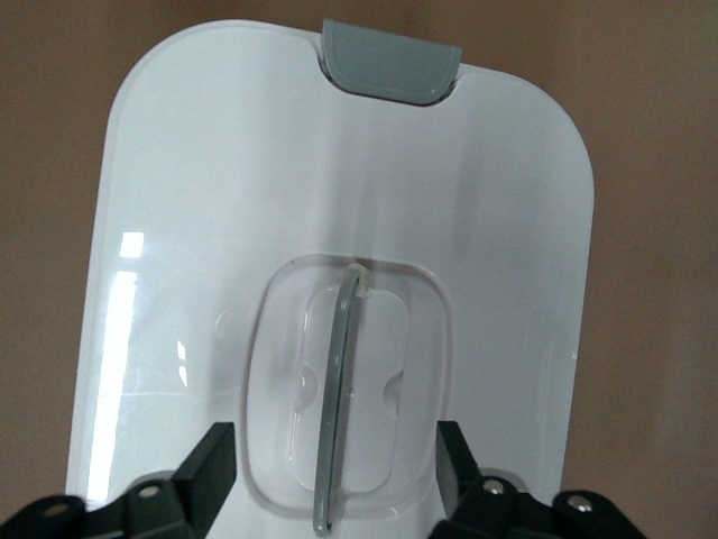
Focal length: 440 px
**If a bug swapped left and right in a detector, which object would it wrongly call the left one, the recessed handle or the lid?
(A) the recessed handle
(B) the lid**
(A)

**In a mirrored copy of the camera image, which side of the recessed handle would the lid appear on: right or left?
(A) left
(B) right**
(B)

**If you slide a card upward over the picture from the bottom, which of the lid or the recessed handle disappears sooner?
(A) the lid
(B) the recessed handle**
(B)

